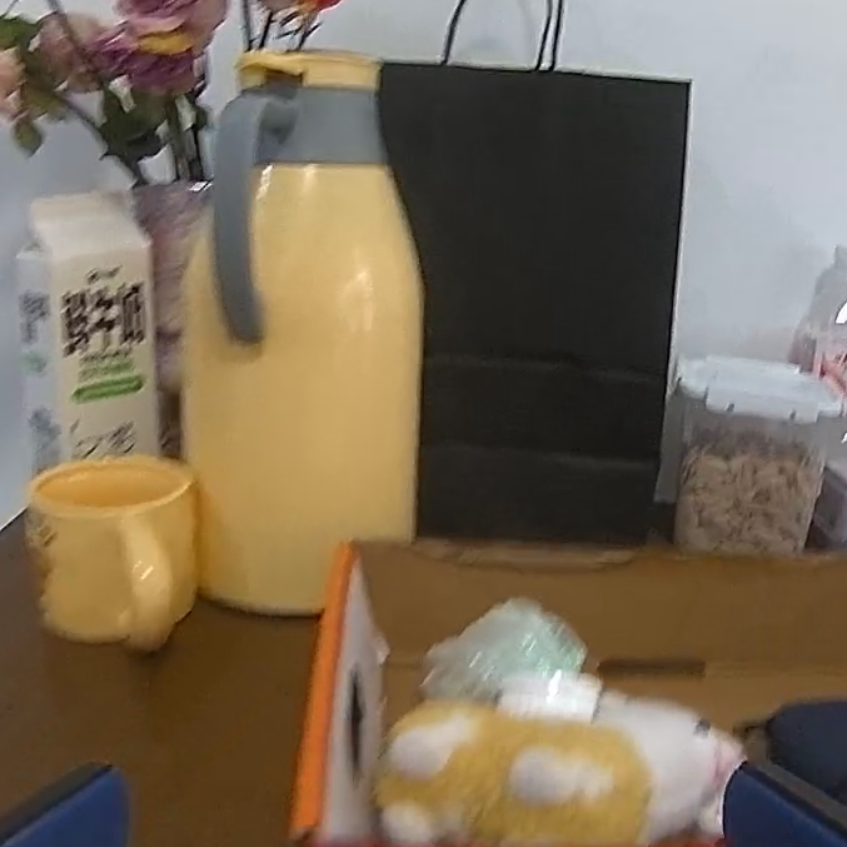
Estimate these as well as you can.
> Which of the pale green packet at (508, 647) or the yellow jug at (298, 355) leaves more empty space between itself and the top of the image?
the pale green packet
> Which direction, left or right as seen in the image, should the yellow mug at (115, 548) be nudged to get it closer to the yellow jug at (298, 355)?
right
> If a portrait-mode effect kept the foreground crisp and blurred the background, which of the yellow-and-white plush toy at (536, 768) or the yellow jug at (298, 355) would end up blurrier?
the yellow jug
> In this frame rotated by 180 degrees, is the yellow mug at (115, 548) to the left or right of the pale green packet at (508, 647)?
right
> Rotate the picture 90 degrees anticlockwise: which edge, bottom or top, is the dark blue case at (833, 742) now closer to?
top
> If they were exactly equal in size, which would fill less of the frame: the yellow jug at (298, 355) or the yellow-and-white plush toy at (536, 768)?
the yellow jug
